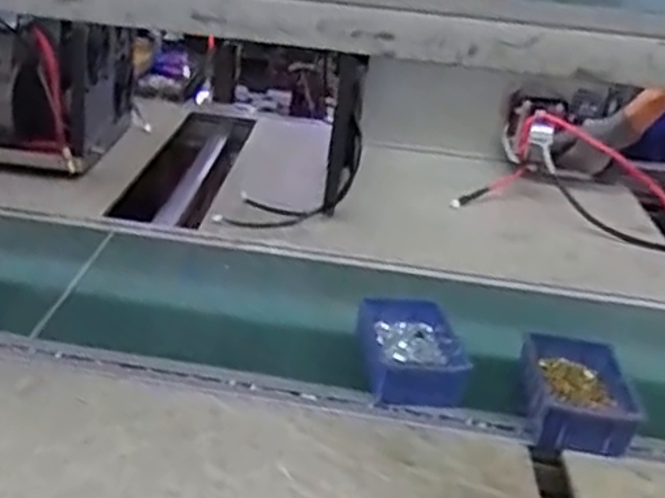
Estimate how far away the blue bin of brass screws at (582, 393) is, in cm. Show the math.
Edges: (522, 395), (637, 395)
True span ≈ 11.6 cm
Span in pixels = 637 - 522 = 115 px
Focal length ≈ 840 px
Distance = focal length · true span / span in pixels = 840 · 11.6 / 115 = 84.7 cm
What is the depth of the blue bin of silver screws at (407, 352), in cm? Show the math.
Edges: (363, 362), (472, 363)
True span ≈ 11.6 cm
Span in pixels = √((472 - 363)² + (363 - 362)²) = 109 px
Distance = focal length · true span / span in pixels = 840 · 11.6 / 109 = 89.4 cm
